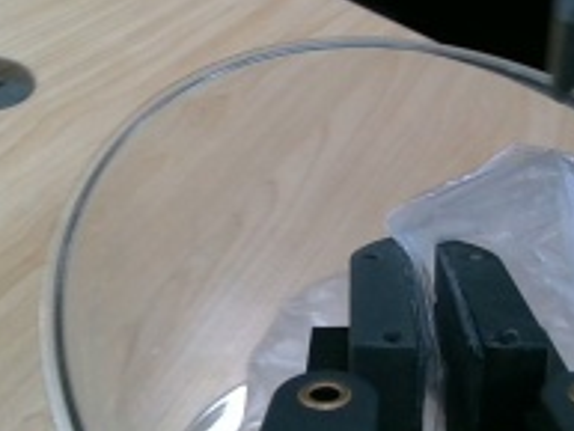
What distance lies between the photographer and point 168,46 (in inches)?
17.17

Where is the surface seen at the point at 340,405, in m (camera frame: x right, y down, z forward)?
(0.006, 0.020, 0.068)

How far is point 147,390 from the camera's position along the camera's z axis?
0.265m

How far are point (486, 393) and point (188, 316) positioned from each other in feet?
0.735

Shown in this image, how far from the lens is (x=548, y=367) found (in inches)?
2.88

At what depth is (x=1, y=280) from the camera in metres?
0.295

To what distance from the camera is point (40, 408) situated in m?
0.257

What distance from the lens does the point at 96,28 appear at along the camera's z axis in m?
0.437

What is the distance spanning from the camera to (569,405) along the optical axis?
0.065 metres

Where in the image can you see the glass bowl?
[179, 197]

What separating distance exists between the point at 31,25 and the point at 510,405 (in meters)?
0.423

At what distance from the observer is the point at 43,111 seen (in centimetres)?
37.5

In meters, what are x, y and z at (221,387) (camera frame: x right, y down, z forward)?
(-0.027, 0.072, 0.270)

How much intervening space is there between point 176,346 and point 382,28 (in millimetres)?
316
